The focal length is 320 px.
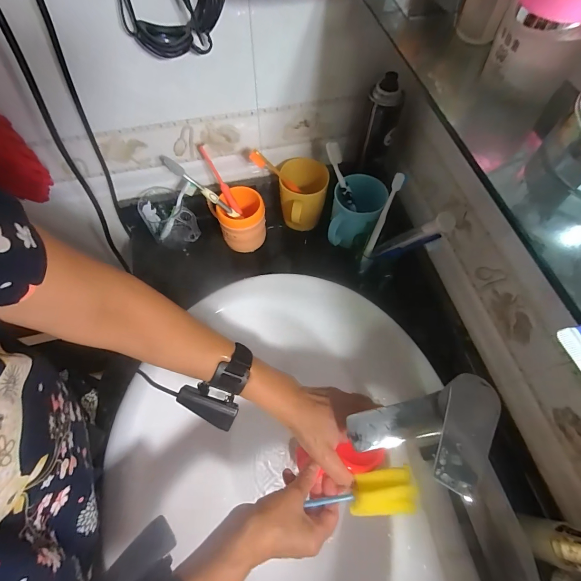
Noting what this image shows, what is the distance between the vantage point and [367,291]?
0.565 m

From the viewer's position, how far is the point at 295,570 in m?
0.462

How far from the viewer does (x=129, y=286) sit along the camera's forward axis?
296 millimetres

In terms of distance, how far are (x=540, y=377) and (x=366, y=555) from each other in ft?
1.154

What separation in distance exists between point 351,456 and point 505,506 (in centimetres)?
16.9

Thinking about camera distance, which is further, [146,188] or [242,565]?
[146,188]

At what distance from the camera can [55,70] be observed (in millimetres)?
363

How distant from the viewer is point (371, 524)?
504mm

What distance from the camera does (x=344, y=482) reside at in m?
0.369

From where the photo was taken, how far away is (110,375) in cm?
52.1

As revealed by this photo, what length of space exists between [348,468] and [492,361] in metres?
0.227

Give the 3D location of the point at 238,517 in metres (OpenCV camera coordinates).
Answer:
(-0.050, 0.219, 0.312)

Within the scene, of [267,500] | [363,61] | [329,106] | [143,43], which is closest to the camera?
[267,500]

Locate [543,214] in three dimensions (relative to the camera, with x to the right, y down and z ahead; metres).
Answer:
(0.166, -0.050, 0.211)

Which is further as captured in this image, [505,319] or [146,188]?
[146,188]

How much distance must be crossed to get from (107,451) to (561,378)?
1.763 feet

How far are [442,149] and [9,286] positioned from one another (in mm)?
488

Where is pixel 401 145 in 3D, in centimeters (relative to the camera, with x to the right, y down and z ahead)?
(17.0, -22.1, 49.3)

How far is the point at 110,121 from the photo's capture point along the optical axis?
0.436m

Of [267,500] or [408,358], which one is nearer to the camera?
[267,500]

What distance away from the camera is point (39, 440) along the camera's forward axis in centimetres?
22.8

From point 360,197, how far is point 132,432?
1.593 ft

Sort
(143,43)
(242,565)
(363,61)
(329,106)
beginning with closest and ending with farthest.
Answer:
(242,565), (143,43), (363,61), (329,106)
